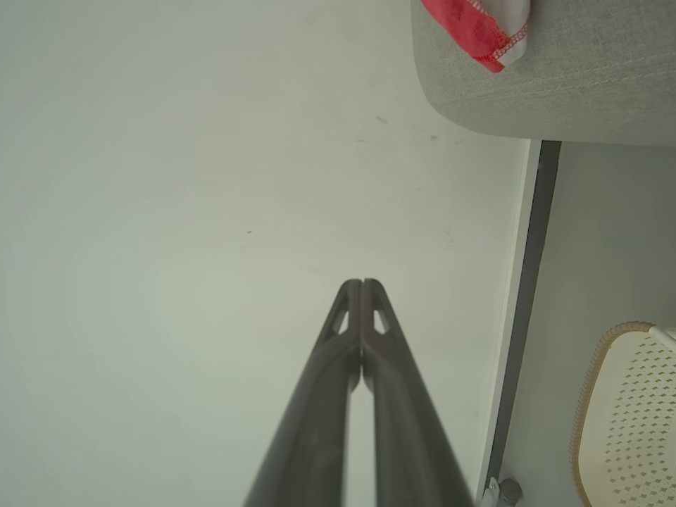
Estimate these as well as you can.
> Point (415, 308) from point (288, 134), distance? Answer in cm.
42.5
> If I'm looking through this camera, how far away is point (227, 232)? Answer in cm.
66.2
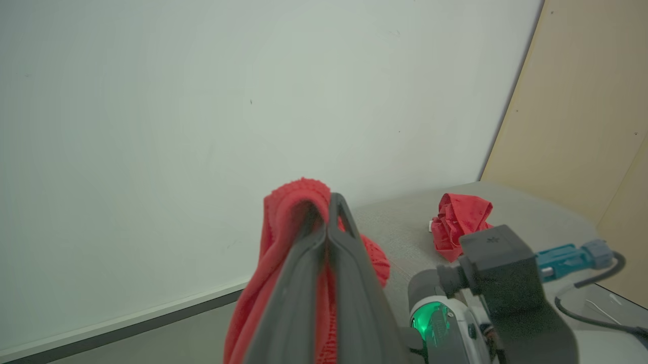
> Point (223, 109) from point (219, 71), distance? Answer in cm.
8.0
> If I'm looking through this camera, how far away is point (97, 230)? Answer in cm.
49.2
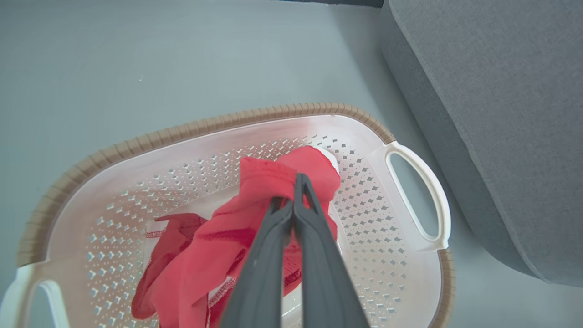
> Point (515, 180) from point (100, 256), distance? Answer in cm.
47.8
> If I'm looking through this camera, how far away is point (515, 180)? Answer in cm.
28.7
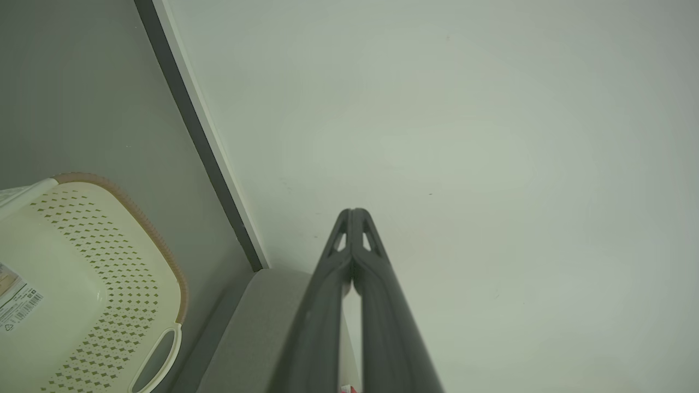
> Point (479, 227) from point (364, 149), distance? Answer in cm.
39.6
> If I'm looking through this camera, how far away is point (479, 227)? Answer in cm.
73.5
